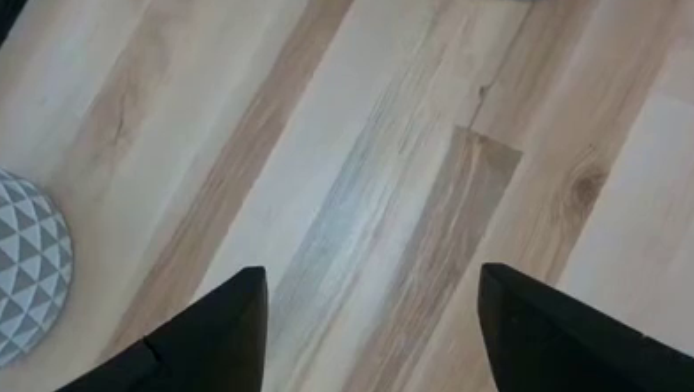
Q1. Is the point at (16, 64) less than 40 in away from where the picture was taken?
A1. Yes.

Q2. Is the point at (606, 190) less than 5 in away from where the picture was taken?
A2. No.

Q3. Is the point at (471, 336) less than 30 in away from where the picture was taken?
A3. Yes.

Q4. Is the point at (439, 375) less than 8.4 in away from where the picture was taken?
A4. No.

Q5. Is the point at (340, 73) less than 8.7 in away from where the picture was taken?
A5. No.

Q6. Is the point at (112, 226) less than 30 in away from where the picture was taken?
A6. Yes.

